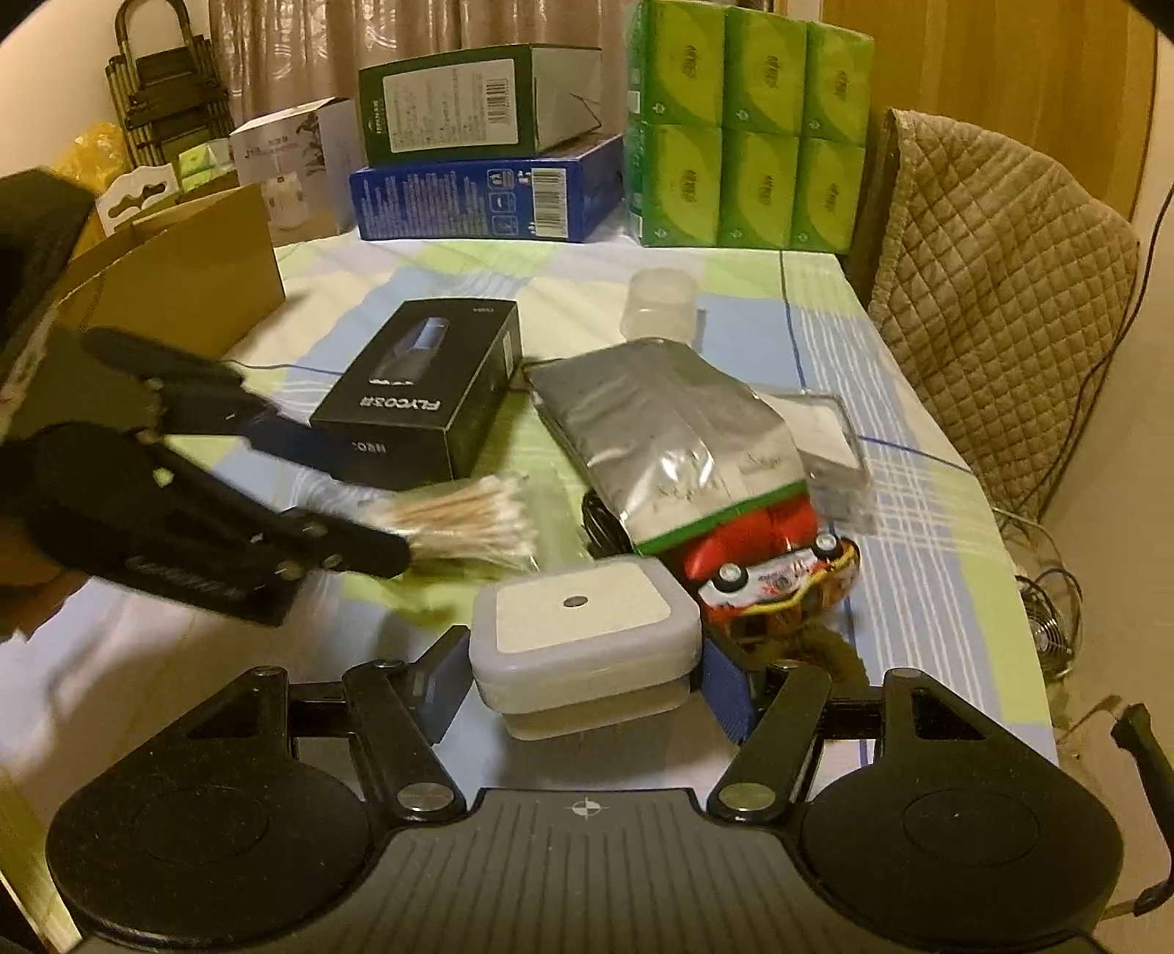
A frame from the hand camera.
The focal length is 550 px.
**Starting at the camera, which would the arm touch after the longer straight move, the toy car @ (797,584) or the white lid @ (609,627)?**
the toy car

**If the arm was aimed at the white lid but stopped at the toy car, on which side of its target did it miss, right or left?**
right

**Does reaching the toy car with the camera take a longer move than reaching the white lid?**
yes

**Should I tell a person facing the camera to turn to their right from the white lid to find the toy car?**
no

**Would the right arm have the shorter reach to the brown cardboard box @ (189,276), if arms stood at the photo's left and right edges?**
no

